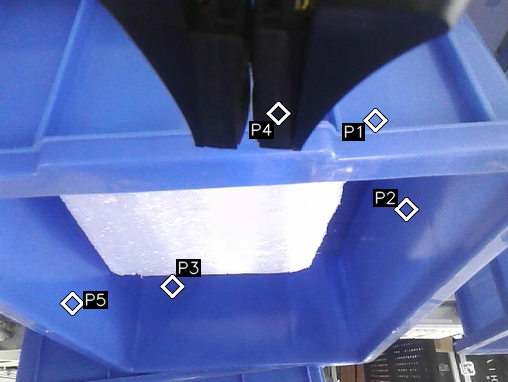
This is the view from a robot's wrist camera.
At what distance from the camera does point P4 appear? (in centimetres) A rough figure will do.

It's about 10 centimeters away.

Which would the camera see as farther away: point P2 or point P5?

That's point P5.

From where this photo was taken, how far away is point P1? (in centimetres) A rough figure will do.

Close to 17 centimeters.

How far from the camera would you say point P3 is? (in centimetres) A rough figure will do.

Roughly 60 centimeters from the viewpoint.

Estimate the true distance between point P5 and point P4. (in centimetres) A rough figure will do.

My estimate is 36 centimeters.

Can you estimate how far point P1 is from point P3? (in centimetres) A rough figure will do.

Somewhere around 49 centimeters.

